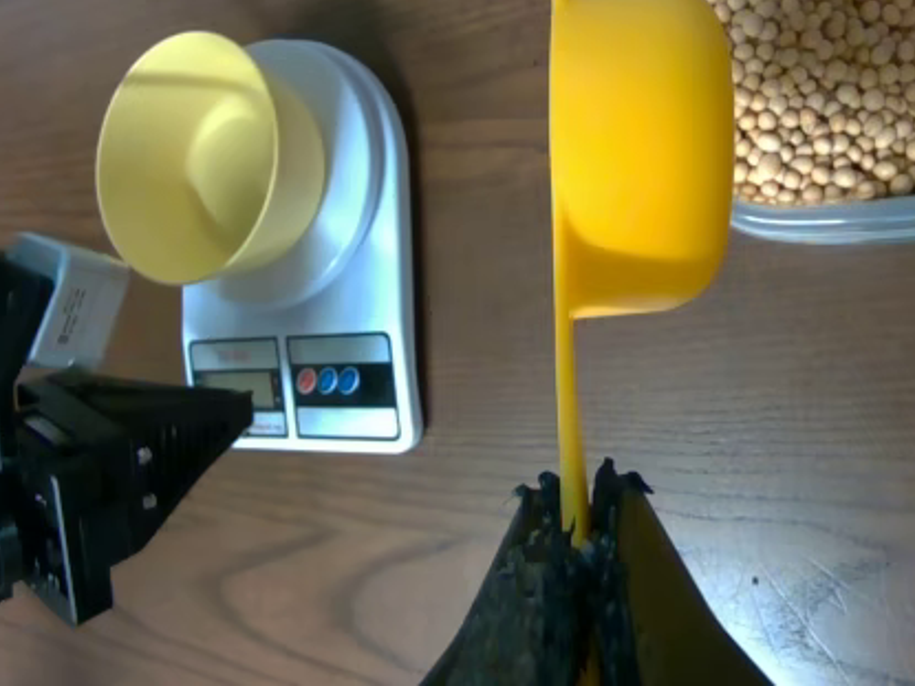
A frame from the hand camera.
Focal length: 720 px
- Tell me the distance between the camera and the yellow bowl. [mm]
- It's roughly 381mm from the lens.
